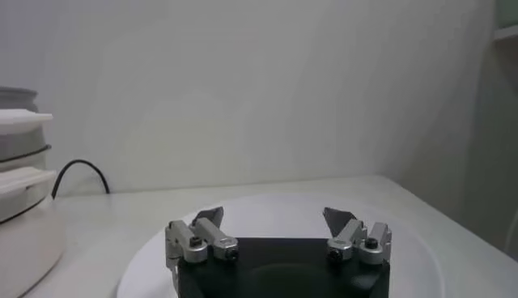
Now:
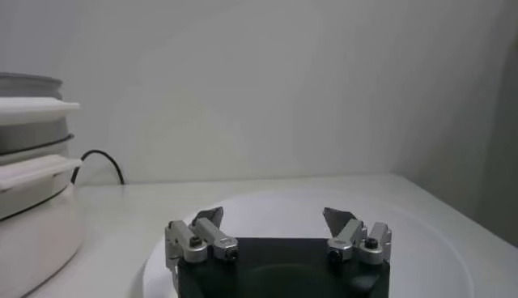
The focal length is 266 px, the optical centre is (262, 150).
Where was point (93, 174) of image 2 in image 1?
[76, 184]
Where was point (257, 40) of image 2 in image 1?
[240, 47]
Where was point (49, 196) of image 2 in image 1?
[23, 209]
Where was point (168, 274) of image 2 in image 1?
[146, 285]
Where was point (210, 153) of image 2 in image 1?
[196, 160]
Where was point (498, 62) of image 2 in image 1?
[475, 66]
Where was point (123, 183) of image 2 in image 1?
[108, 192]
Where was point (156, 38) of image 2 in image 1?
[139, 46]
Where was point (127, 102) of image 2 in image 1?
[111, 110]
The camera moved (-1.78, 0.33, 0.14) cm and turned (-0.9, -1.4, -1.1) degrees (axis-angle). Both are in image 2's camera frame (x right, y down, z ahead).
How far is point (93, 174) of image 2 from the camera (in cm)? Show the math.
Match in image 1: (76, 184)
Lens distortion: small
Without the rotation = (76, 184) rotated by (0.9, 1.4, 1.1) degrees = (85, 176)
Disparity in x = 85 − 93 = -8 px, too small to triangulate
Depth by eye ≈ 61.8 cm
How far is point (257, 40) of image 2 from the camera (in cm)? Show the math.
Match in image 1: (240, 47)
Lens distortion: small
Without the rotation = (240, 47) rotated by (0.9, 1.4, 1.1) degrees = (248, 42)
Disparity in x = 248 − 257 = -9 px, too small to triangulate
Depth by eye ≈ 54.1 cm
